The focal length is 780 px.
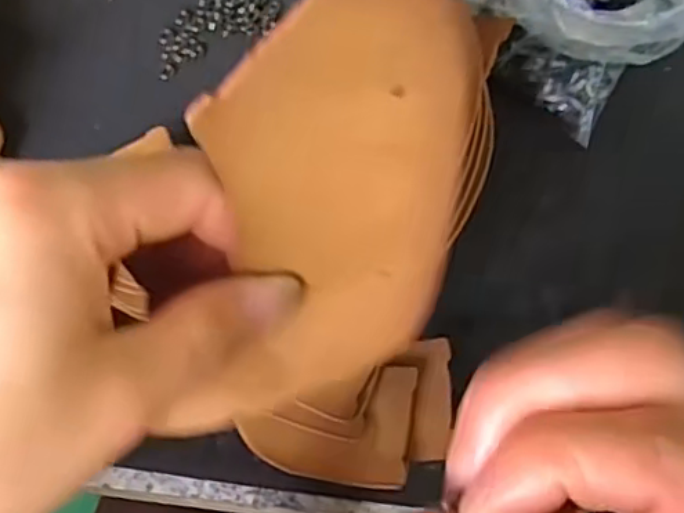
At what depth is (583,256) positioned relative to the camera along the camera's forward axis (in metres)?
0.30

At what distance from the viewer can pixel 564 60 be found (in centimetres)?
30.5

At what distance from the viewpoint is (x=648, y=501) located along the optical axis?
12.2 centimetres

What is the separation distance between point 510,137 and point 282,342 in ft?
0.51

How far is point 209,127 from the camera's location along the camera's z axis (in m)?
0.15

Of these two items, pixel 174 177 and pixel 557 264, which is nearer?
pixel 174 177

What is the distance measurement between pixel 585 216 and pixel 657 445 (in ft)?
0.64

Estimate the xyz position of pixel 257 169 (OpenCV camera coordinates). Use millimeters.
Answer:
(-17, -18, 160)

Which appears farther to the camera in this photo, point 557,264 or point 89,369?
point 557,264

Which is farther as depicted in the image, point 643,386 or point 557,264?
point 557,264

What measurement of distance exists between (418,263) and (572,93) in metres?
0.15

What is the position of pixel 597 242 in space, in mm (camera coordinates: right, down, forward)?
(97, -5, 304)

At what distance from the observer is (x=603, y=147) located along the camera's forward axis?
0.32 m

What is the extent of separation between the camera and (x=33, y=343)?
13.4 cm

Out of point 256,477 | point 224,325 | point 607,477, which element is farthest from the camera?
point 256,477

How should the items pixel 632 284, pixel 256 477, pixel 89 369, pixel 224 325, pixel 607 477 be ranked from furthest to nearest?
pixel 632 284
pixel 256 477
pixel 224 325
pixel 89 369
pixel 607 477

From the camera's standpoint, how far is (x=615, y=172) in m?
0.31

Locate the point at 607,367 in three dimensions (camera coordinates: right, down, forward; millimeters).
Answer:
(46, 19, 137)

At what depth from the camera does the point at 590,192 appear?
310 mm

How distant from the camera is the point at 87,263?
0.14m

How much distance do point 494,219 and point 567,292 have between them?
0.04 metres

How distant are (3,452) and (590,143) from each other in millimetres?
251

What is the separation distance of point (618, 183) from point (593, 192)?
1.1 centimetres
